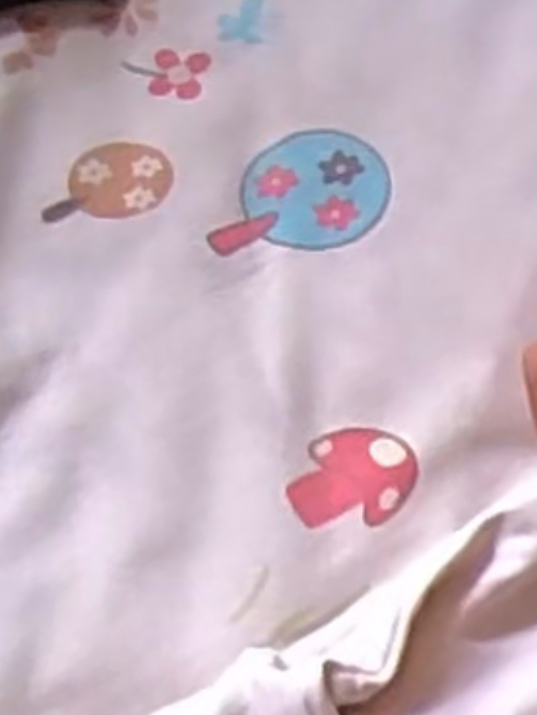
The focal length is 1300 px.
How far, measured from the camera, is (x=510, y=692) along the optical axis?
1.355ft

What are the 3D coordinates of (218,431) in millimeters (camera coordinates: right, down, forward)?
(-17, 25, 452)

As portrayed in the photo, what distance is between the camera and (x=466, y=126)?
504 millimetres

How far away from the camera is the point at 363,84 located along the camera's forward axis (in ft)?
1.673

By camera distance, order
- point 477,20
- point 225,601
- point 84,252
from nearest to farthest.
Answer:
point 225,601 < point 84,252 < point 477,20

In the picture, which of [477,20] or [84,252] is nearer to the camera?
[84,252]

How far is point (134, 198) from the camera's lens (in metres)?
0.489

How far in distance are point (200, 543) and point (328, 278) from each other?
4.20 inches

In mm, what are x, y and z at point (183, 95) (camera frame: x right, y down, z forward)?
(-34, -104, 512)

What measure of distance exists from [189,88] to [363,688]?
9.46 inches

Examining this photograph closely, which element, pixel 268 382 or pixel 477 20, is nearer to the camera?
pixel 268 382

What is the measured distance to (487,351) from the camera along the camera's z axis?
18.25 inches

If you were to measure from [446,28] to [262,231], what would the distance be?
123 millimetres

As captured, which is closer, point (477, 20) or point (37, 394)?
point (37, 394)

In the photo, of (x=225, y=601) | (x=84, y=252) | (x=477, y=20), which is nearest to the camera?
(x=225, y=601)

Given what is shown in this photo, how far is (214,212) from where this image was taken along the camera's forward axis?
48.9 cm

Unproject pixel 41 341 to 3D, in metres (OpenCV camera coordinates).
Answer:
(-0.080, -0.006, 0.462)

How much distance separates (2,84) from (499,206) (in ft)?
0.652

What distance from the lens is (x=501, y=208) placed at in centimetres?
48.4

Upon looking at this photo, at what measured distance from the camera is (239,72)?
1.689ft

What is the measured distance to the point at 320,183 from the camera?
19.48 inches

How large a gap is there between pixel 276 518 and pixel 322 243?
0.346 ft

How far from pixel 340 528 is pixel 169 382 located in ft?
0.252
